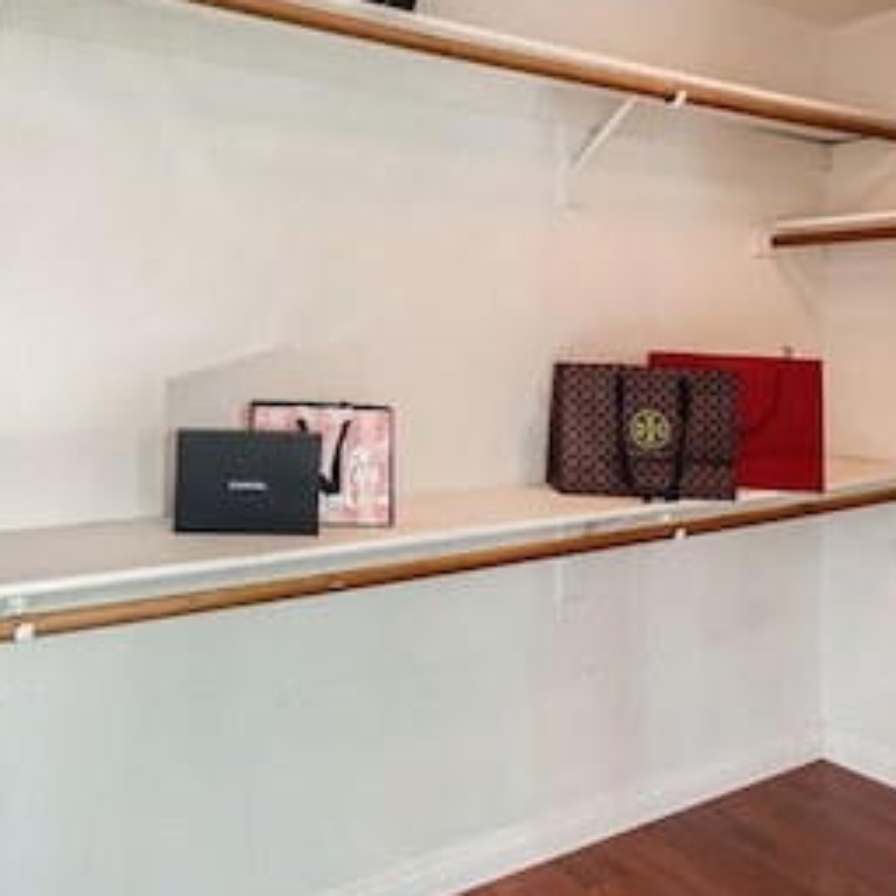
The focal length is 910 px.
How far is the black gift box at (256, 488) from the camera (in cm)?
149.2
